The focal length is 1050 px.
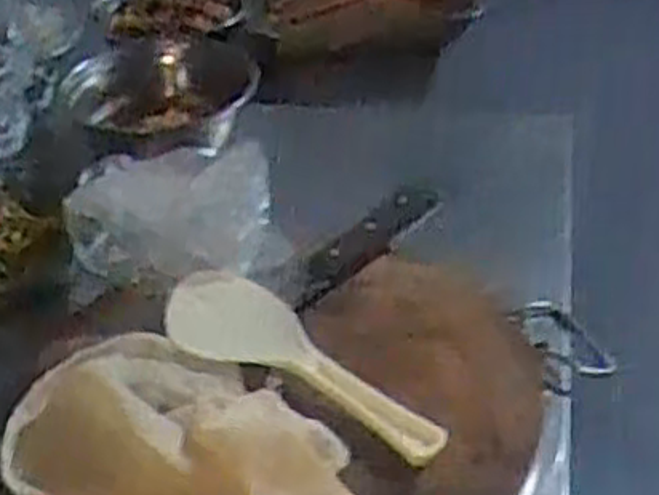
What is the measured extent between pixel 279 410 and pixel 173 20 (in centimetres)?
63.8

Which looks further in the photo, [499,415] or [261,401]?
[499,415]

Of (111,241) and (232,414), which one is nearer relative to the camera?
(232,414)

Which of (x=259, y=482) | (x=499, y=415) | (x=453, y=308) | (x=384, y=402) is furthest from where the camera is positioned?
(x=453, y=308)

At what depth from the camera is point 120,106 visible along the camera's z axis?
1052 mm

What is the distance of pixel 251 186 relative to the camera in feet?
2.61

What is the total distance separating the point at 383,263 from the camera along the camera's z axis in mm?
832

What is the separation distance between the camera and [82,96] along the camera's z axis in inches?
40.15

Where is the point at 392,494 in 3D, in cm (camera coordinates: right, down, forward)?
(3.8, 14.8, 62.9)

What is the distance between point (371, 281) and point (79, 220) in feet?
0.79

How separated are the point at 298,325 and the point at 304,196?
1.535ft

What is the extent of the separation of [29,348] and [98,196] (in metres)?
0.14

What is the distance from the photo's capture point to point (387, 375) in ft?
2.31

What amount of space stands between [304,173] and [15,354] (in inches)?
17.00

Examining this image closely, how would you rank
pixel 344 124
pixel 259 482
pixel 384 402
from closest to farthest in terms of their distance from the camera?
pixel 259 482 → pixel 384 402 → pixel 344 124

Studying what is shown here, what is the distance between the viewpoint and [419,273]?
0.84m

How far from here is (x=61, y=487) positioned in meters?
0.63

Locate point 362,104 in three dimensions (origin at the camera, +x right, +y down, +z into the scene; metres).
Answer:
(0.036, -0.157, 1.178)

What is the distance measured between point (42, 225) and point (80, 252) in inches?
2.27

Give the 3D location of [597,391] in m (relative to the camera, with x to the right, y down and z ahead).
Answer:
(0.202, 0.109, 0.804)

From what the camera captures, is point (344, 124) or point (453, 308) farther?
point (344, 124)

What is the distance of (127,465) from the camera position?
24.16 inches

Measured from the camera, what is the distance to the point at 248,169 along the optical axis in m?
0.80
